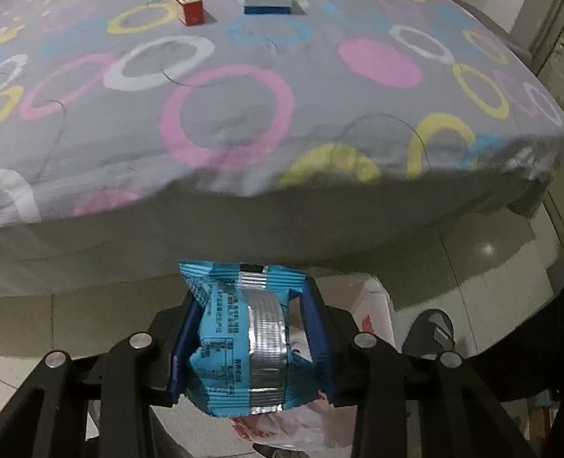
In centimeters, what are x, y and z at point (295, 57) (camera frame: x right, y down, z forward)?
(1.6, -16.0, 24.1)

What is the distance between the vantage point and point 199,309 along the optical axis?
0.09 metres

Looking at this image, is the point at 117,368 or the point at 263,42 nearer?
the point at 117,368

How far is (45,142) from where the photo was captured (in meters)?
0.17

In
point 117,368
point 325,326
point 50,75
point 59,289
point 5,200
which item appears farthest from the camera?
point 59,289

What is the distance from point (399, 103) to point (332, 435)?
376mm

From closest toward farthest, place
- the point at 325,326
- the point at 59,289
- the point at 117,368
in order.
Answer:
the point at 117,368
the point at 325,326
the point at 59,289

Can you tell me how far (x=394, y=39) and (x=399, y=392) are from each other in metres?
0.39

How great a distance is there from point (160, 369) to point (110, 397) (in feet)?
0.06

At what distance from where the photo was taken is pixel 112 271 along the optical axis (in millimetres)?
321

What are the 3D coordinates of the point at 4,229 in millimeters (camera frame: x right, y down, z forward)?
(-219, 5, 154)

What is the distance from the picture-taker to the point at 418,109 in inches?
9.24

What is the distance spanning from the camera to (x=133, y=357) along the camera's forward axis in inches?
2.63

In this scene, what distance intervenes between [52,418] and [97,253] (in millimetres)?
262

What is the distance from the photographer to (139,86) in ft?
0.66

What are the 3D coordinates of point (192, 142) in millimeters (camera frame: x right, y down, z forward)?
(-61, -59, 188)

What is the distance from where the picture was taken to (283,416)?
0.35 meters

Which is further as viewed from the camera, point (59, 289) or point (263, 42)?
point (59, 289)

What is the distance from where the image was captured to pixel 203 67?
218 millimetres

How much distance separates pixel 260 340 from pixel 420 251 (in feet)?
2.31

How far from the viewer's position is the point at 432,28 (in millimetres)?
363

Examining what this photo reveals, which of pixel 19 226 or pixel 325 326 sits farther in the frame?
pixel 19 226

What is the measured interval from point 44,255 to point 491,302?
941 mm
